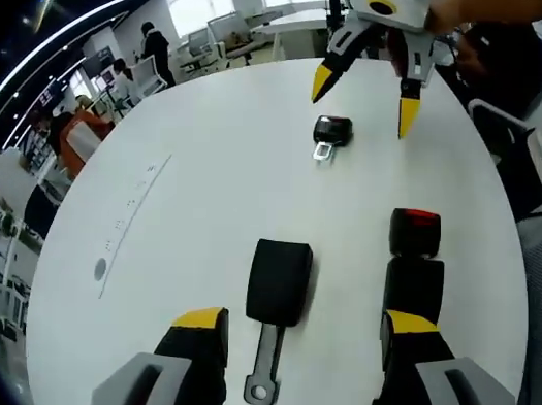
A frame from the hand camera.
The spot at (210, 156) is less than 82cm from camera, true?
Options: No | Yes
Yes
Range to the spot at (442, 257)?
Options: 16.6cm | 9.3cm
16.6cm
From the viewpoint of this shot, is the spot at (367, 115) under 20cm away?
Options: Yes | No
No
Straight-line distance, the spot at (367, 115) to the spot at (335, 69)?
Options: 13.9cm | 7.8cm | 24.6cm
13.9cm
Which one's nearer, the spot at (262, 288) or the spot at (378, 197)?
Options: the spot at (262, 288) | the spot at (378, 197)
the spot at (262, 288)
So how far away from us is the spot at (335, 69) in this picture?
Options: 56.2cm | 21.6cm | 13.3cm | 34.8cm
21.6cm
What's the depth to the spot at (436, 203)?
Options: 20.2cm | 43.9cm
20.2cm
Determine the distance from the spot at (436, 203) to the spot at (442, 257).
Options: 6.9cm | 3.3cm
6.9cm
